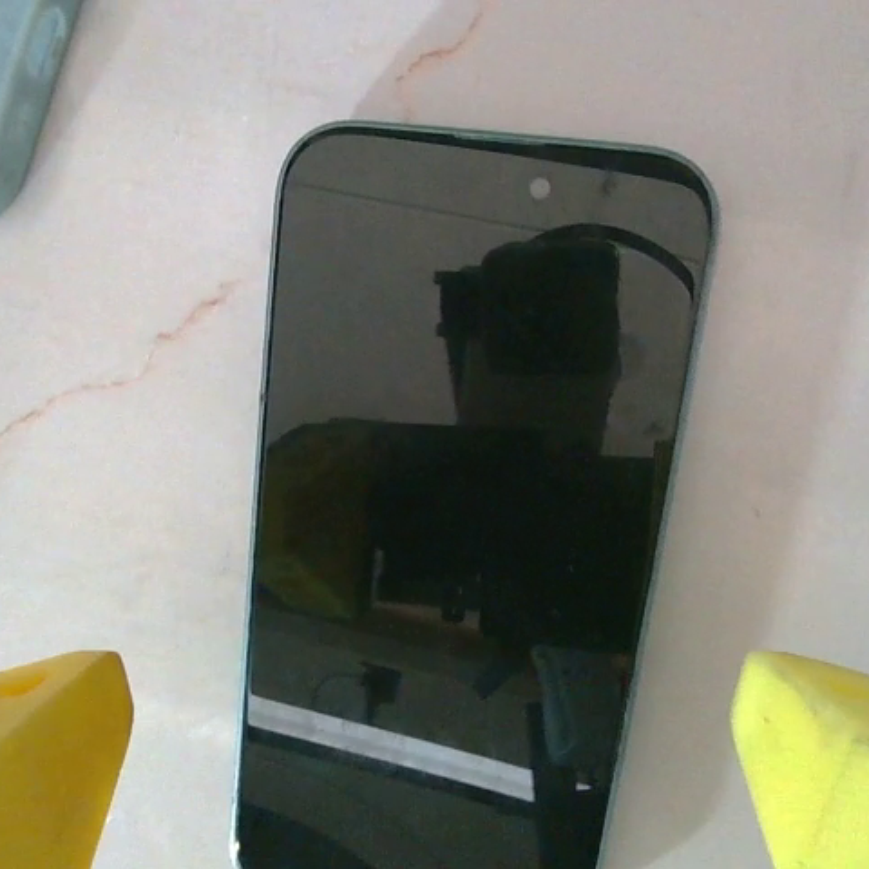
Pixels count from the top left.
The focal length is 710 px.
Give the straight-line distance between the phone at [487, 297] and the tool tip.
6.1 cm

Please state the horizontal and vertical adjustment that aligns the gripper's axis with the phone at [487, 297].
0.9 cm right, 4.0 cm up

